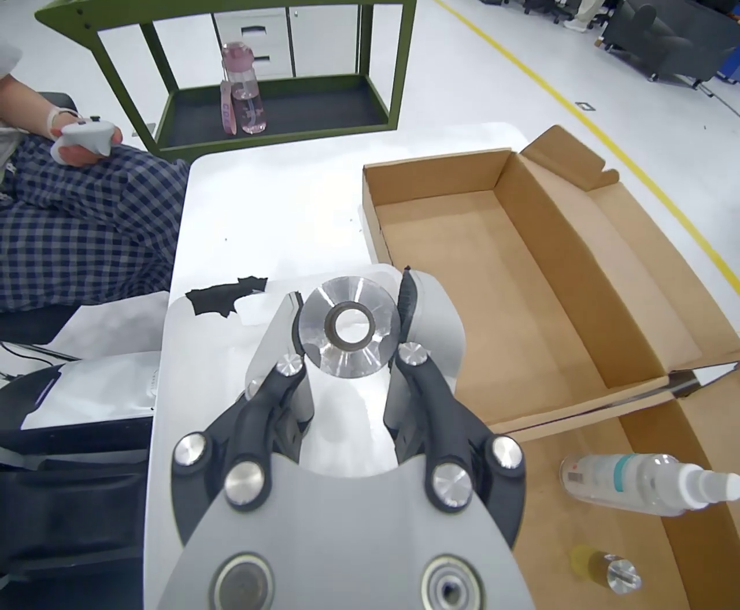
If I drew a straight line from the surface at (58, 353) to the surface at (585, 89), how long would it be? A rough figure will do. 3424mm
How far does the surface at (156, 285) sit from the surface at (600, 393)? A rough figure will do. 765mm
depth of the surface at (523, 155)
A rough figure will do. 367mm
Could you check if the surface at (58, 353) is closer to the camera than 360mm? No
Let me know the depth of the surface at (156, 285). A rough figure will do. 586mm
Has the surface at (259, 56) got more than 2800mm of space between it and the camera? No
